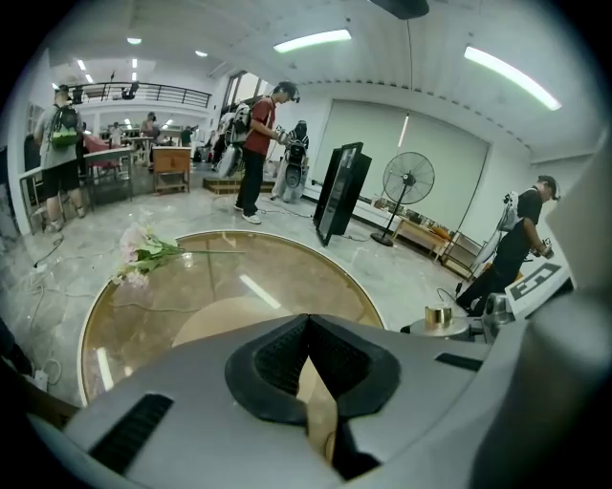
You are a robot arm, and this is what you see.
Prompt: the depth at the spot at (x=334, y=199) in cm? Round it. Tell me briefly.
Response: It's about 142 cm away.

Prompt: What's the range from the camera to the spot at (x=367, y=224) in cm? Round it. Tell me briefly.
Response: It's roughly 285 cm from the lens.

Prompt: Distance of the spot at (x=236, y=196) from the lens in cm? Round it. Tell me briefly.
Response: Roughly 235 cm from the viewpoint.

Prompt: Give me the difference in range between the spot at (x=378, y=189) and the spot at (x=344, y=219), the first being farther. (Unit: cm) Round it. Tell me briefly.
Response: The spot at (x=378, y=189) sits 96 cm further back.

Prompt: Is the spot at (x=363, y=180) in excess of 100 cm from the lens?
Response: Yes

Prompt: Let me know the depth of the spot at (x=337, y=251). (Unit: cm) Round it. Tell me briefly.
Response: Roughly 147 cm from the viewpoint.

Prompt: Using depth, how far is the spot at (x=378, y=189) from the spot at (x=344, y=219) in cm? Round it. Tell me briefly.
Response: Around 162 cm.

